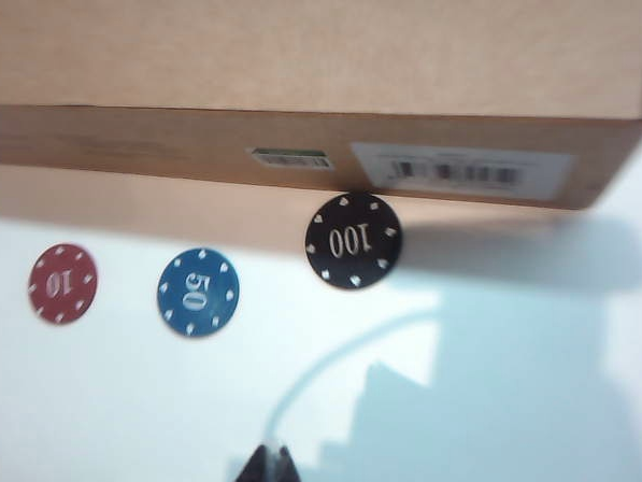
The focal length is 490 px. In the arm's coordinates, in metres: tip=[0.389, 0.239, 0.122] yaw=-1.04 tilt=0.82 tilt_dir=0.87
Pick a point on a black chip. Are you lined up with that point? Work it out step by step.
Black chip: at (352, 240)
Spot straight below the gripper: (376, 409)
Error right in the picture ~ -0.009 m
Error up in the picture ~ 0.062 m
Picture right, in the arm's axes = (cos(yaw), sin(yaw)) = (cos(-1.04), sin(-1.04)) = (0.506, -0.862)
Picture up, in the arm's axes = (-sin(yaw), cos(yaw)) = (0.862, 0.506)
Move = error right * picture right + error up * picture up = -0.009 * (0.506, -0.862) + 0.062 * (0.862, 0.506) = (0.049, 0.039) m
Goal = tip + move = (0.389, 0.239) + (0.049, 0.039) = (0.438, 0.278) m
Length of the move = sqrt(0.049**2 + 0.039**2) = 0.063 m
Lined up (within 0.02 m)? 0.063 >= 0.02, so no
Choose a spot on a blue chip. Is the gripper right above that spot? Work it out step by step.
Blue chip: at (198, 292)
Spot straight below the gripper: (376, 409)
Error right in the picture ~ -0.075 m
Error up in the picture ~ 0.044 m
Picture right, in the arm's axes = (cos(yaw), sin(yaw)) = (cos(-1.04), sin(-1.04)) = (0.506, -0.862)
Picture up, in the arm's axes = (-sin(yaw), cos(yaw)) = (0.862, 0.506)
Move = error right * picture right + error up * picture up = -0.075 * (0.506, -0.862) + 0.044 * (0.862, 0.506) = (0.000, 0.087) m
Goal = tip + move = (0.389, 0.239) + (0.000, 0.087) = (0.389, 0.326) m
Length of the move = sqrt(0.000**2 + 0.087**2) = 0.087 m
Lined up (within 0.02 m)? 0.087 >= 0.02, so no
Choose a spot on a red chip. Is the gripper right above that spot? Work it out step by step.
Red chip: at (61, 282)
Spot straight below the gripper: (376, 409)
Error right in the picture ~ -0.147 m
Error up in the picture ~ 0.049 m
Picture right, in the arm's axes = (cos(yaw), sin(yaw)) = (cos(-1.04), sin(-1.04)) = (0.506, -0.862)
Picture up, in the arm's axes = (-sin(yaw), cos(yaw)) = (0.862, 0.506)
Move = error right * picture right + error up * picture up = -0.147 * (0.506, -0.862) + 0.049 * (0.862, 0.506) = (-0.032, 0.152) m
Goal = tip + move = (0.389, 0.239) + (-0.032, 0.152) = (0.357, 0.391) m
Length of the move = sqrt((-0.032)**2 + 0.152**2) = 0.155 m
Lined up (within 0.02 m)? 0.155 >= 0.02, so no
